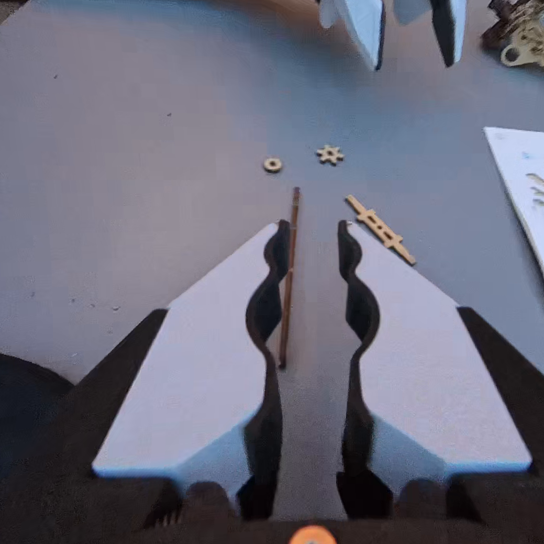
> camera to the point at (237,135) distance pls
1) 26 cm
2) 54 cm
1) 26 cm
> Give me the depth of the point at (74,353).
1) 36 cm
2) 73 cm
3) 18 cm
3) 18 cm
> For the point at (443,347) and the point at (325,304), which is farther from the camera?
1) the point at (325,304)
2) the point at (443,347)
1) the point at (325,304)
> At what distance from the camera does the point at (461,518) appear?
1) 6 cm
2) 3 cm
1) 6 cm
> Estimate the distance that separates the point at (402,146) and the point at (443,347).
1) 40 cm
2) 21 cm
2) 21 cm
